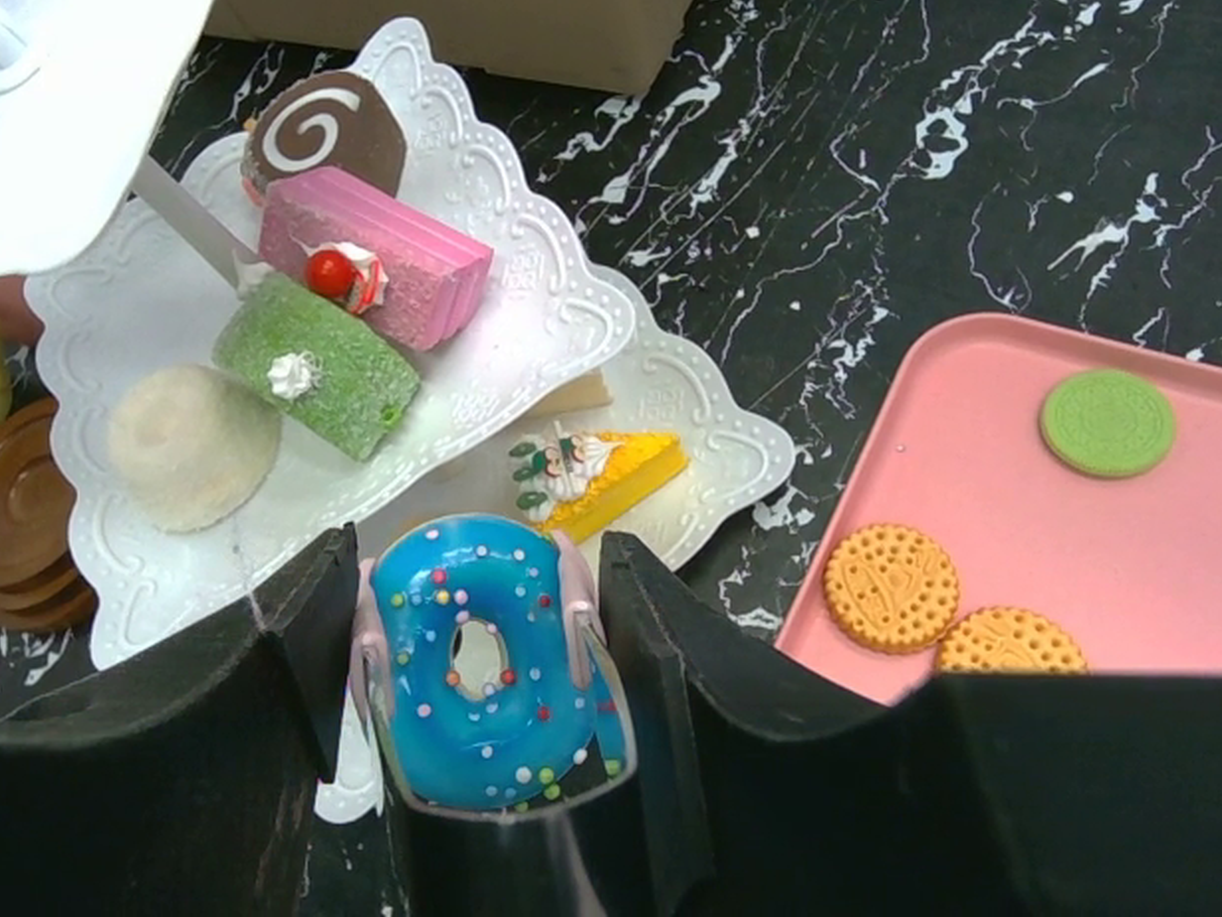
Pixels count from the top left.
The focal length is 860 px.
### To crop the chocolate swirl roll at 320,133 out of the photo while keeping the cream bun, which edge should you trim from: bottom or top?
Top

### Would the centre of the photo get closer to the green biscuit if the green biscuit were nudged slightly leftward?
Yes

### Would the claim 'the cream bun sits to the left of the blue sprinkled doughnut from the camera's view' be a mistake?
No

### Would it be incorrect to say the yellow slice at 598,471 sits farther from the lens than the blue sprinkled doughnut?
No

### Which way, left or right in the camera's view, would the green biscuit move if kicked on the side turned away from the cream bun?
Left

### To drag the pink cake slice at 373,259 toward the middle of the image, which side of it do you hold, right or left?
Right

